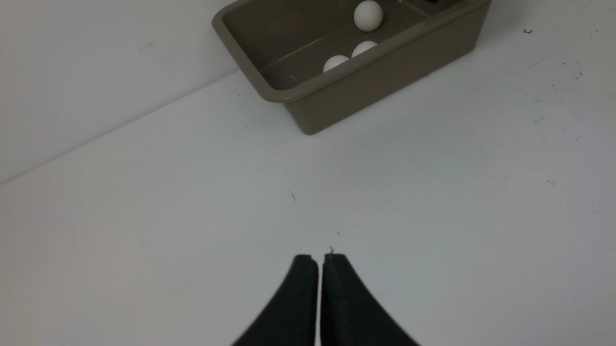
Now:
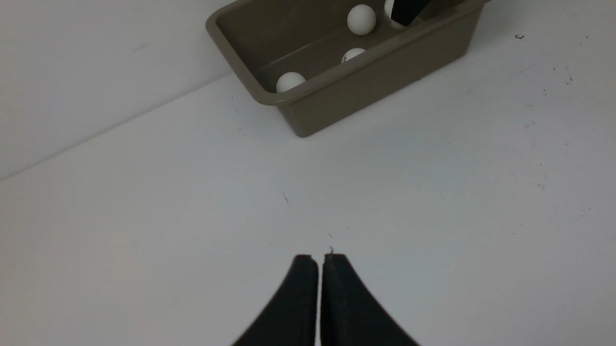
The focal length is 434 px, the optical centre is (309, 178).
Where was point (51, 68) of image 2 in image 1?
[59, 67]
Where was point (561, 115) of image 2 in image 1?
[571, 110]
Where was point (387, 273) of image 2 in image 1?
[395, 270]
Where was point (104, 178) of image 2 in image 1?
[113, 175]
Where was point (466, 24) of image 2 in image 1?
[474, 19]
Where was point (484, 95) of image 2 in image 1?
[493, 90]
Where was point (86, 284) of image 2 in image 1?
[96, 281]
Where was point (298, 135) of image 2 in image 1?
[305, 133]
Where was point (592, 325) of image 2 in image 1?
[602, 321]
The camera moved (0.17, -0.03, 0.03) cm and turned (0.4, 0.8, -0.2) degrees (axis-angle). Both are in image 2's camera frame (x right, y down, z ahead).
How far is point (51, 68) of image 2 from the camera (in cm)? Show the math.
In image 1: (59, 67)
Lens distortion: small
Without the rotation = (59, 67) rotated by (-0.4, -0.8, 0.2) degrees = (52, 68)
Shift in x = 52 - 51 = 1 px, too small to triangulate
Depth by eye: about 51.9 cm
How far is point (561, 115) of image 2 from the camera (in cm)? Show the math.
In image 1: (571, 110)
Lens distortion: small
Without the rotation = (571, 110) rotated by (-0.4, -0.8, 0.2) degrees = (563, 115)
Shift in x = 563 - 561 = 2 px, too small to triangulate
Depth by eye: about 45.3 cm
